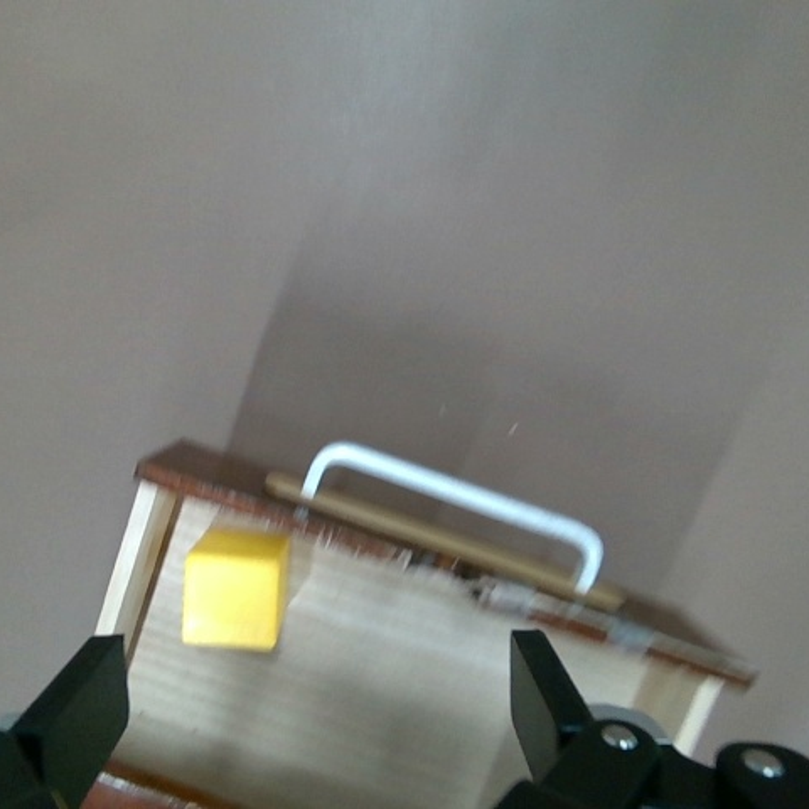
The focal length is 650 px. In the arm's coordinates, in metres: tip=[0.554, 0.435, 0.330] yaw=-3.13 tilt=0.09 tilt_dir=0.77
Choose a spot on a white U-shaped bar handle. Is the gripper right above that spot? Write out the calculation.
White U-shaped bar handle: pixel (354, 455)
Where the gripper would land: (360, 455)
Error right in the picture ≈ -0.003 m
Error up in the picture ≈ -0.001 m
Picture right, in the arm's axes = (cos(yaw), sin(yaw)) = (cos(-3.13), sin(-3.13)) = (-1.000, -0.012)
Picture up, in the arm's axes = (-sin(yaw), cos(yaw)) = (0.012, -1.000)
Move = error right × picture right + error up × picture up = -0.003 × (-1.000, -0.012) + (-0.001) × (0.012, -1.000) = (0.003, 0.001) m
Goal = tip + move = (0.554, 0.435) + (0.003, 0.001) = (0.557, 0.436) m
Length of the move = √(0.003² + 0.001²) = 0.003 m
Lined up (within 0.02 m)? 0.003 < 0.02, so yes
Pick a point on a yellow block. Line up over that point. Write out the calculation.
Yellow block: pixel (235, 568)
Where the gripper would land: (360, 455)
Error right in the picture ≈ -0.066 m
Error up in the picture ≈ -0.055 m
Picture right, in the arm's axes = (cos(yaw), sin(yaw)) = (cos(-3.13), sin(-3.13)) = (-1.000, -0.012)
Picture up, in the arm's axes = (-sin(yaw), cos(yaw)) = (0.012, -1.000)
Move = error right × picture right + error up × picture up = -0.066 × (-1.000, -0.012) + (-0.055) × (0.012, -1.000) = (0.065, 0.056) m
Goal = tip + move = (0.554, 0.435) + (0.065, 0.056) = (0.619, 0.491) m
Length of the move = √(0.065² + 0.056²) = 0.086 m
Lined up before the move (within 0.02 m)? 0.086 ≥ 0.02, so no
